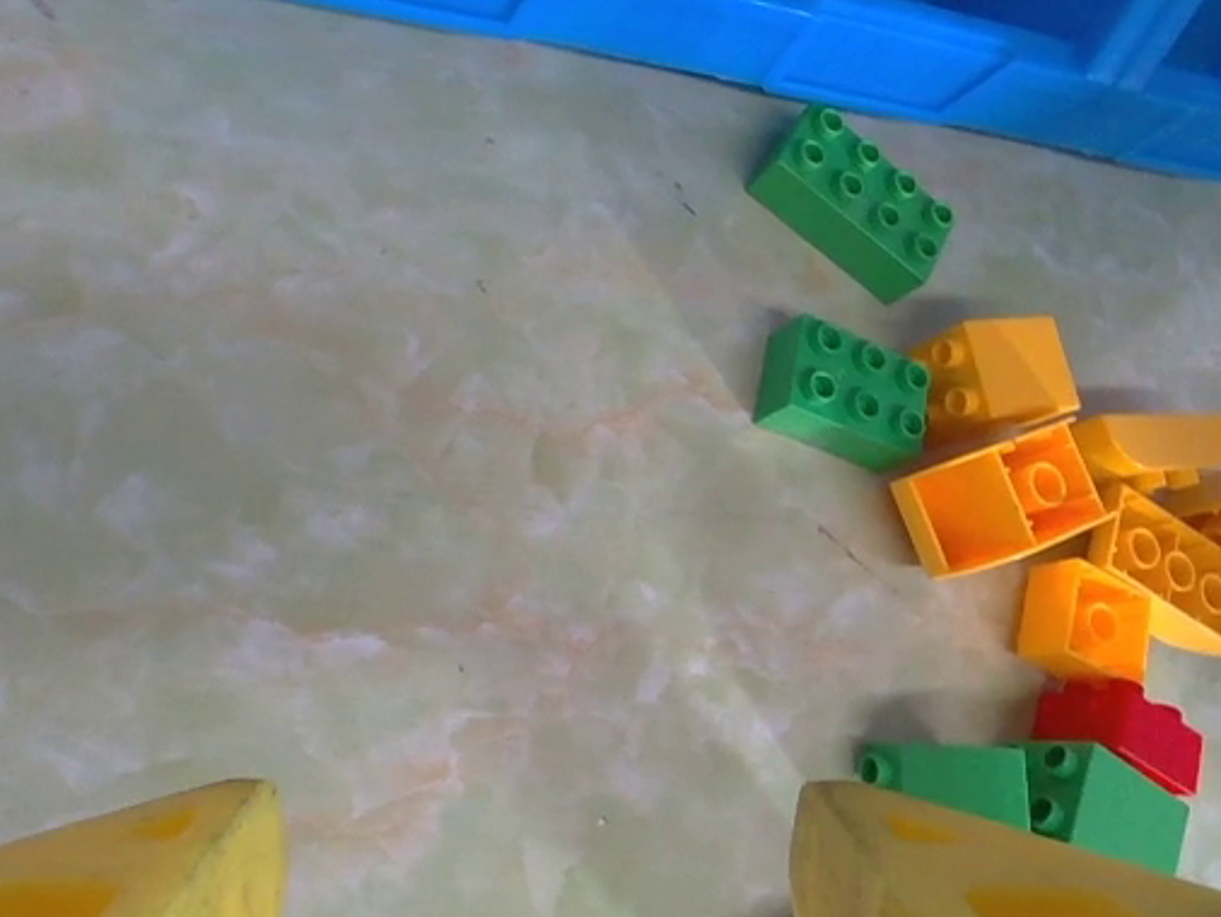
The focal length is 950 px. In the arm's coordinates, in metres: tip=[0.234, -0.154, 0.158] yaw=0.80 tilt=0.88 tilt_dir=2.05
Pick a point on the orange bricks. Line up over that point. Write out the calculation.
Orange bricks: pixel (1060, 527)
Where the gripper would land: (319, 768)
Offset right in the image ~ 0.200 m
Offset up in the image ~ 0.071 m
Image right, in the arm's axes = (cos(yaw), sin(yaw)) = (cos(0.80), sin(0.80)) = (0.697, 0.717)
Image up, in the arm's axes = (-sin(yaw), cos(yaw)) = (-0.717, 0.697)
Move = offset right * image right + offset up * image up = 0.200 * (0.697, 0.717) + 0.071 * (-0.717, 0.697) = (0.088, 0.193) m
New position = tip + move = (0.234, -0.154) + (0.088, 0.193) = (0.322, 0.039) m
Length of the move = sqrt(0.088**2 + 0.193**2) = 0.212 m
Lined up to begin with (within 0.02 m)? 0.212 >= 0.02, so no
